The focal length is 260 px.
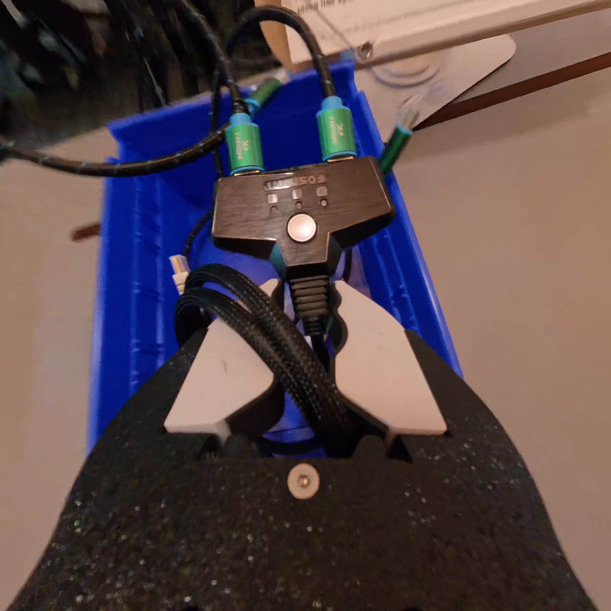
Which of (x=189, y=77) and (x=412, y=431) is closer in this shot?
(x=412, y=431)

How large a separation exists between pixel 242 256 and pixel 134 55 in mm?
1406

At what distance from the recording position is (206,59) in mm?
1459

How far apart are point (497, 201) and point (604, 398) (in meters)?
0.197

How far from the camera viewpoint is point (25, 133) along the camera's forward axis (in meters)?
1.505

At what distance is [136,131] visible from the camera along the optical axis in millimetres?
224

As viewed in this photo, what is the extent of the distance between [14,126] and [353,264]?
2424 mm

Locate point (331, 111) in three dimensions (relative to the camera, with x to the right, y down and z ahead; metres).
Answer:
(0.014, -0.103, 0.136)

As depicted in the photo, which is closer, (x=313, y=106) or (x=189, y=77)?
(x=313, y=106)

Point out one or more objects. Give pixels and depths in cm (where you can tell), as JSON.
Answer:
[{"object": "blue bin", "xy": [132, 297], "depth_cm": 20.3}, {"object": "black HDMI switch", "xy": [300, 211], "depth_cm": 12.4}, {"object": "loose green plug", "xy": [395, 145], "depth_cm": 14.6}, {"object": "coiled black braided cable", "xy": [267, 328]}]

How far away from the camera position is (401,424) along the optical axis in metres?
0.063

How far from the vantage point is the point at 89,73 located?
1.582 metres

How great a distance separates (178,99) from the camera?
4.626ft

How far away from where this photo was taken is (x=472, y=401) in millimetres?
68

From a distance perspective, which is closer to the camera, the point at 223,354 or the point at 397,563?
the point at 397,563

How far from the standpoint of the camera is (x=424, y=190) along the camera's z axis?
0.920 feet

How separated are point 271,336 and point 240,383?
0.053 feet

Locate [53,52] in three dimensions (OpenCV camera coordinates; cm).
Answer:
(-146.4, -147.2, 149.0)
